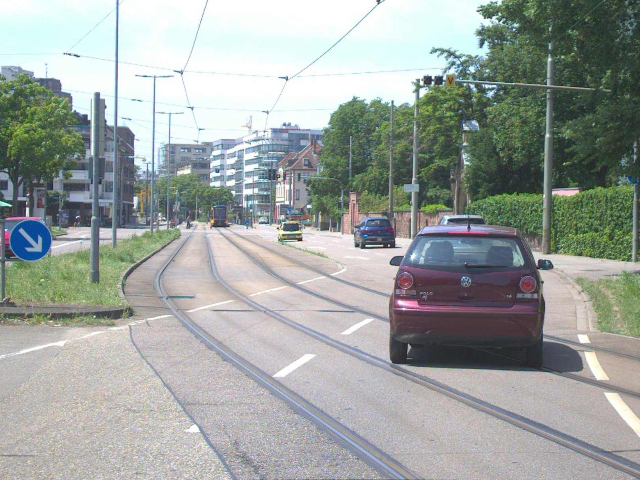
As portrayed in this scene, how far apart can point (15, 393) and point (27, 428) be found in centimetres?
202

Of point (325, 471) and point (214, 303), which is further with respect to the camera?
point (214, 303)

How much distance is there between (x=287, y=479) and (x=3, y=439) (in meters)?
2.21

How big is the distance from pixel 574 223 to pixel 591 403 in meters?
42.4

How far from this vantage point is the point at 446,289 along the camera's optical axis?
13.4 metres

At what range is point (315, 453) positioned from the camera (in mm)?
8855

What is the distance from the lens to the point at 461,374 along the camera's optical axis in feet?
44.0

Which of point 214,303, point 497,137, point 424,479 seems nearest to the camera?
point 424,479

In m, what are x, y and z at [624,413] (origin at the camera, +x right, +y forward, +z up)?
(2.39, 10.75, -1.36)

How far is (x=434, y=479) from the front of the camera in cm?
800

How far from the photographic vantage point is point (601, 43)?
34404 mm

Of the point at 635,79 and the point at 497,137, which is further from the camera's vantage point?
the point at 497,137

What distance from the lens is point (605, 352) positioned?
1588 centimetres

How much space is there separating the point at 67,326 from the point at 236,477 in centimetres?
1037

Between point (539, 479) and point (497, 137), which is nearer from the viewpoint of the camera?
point (539, 479)

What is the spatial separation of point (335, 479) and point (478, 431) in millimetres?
2081

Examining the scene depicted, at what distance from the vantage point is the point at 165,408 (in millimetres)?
10730

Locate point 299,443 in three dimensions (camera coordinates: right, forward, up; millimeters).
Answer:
(-135, 9121, -1345)

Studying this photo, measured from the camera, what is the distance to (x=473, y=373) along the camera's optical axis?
44.1 ft

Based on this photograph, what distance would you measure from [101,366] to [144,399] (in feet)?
8.51

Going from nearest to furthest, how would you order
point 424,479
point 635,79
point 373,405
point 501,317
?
1. point 424,479
2. point 373,405
3. point 501,317
4. point 635,79

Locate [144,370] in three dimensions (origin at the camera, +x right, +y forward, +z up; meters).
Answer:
(-1.69, 13.26, -1.25)

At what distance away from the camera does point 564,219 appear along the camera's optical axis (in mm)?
54354
